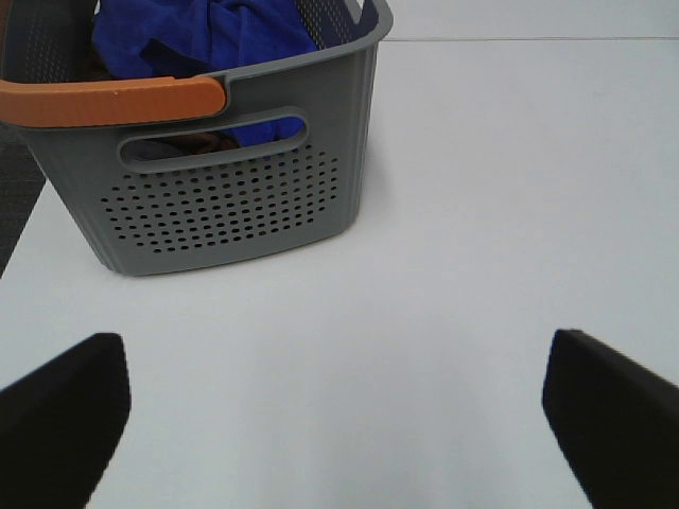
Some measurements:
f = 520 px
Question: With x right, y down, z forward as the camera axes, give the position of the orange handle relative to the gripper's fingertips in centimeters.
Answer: (-12.8, -10.3, 17.0)

